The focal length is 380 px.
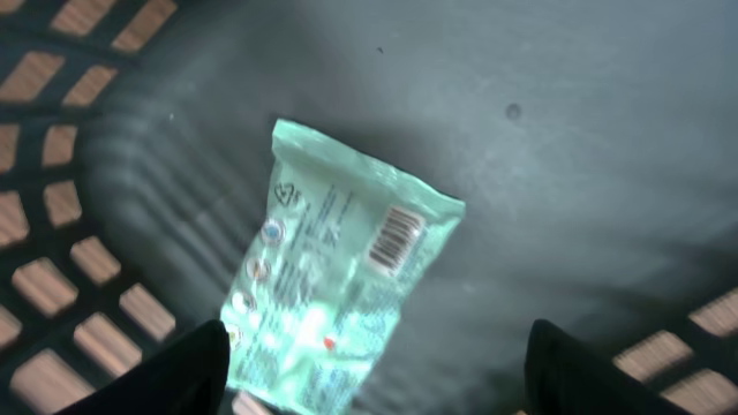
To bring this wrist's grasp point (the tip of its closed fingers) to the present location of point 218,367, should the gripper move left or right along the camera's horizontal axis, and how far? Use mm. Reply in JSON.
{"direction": "left", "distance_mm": 36}

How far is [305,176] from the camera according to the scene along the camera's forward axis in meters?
0.16

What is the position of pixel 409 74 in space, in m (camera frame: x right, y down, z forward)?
(0.017, -0.058, 0.161)

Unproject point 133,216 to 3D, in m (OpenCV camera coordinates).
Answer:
(-0.116, 0.004, 0.181)

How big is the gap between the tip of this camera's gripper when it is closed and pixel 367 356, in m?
0.09

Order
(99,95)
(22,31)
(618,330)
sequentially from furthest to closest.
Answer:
(618,330), (99,95), (22,31)

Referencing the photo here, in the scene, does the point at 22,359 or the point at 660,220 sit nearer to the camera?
the point at 22,359

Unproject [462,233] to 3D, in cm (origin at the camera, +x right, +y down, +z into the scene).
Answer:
(4.4, 1.2, 17.7)

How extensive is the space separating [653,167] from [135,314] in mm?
237

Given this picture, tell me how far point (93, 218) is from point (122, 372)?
71 mm

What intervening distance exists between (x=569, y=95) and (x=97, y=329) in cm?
21.7

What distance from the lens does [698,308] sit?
0.16 meters

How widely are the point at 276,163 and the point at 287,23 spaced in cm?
5.9

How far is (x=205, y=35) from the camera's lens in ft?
0.51

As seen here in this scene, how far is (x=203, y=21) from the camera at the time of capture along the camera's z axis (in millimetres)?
152

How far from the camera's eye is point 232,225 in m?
0.18

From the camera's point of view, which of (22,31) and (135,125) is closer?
(22,31)

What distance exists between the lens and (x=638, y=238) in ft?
0.56

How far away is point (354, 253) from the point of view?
0.526 feet

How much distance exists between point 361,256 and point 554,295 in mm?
98

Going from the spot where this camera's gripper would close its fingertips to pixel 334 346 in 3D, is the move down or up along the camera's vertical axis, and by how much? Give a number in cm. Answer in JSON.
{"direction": "down", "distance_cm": 2.8}

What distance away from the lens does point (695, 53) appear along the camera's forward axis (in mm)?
151

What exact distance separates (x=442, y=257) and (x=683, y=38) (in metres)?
0.13

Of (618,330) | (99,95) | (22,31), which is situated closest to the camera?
(22,31)

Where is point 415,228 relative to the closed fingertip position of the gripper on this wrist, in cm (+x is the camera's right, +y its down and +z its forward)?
(2.0, -2.5, 6.4)

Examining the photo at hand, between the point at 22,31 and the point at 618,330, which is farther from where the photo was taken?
the point at 618,330

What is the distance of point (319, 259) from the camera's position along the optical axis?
0.16 meters
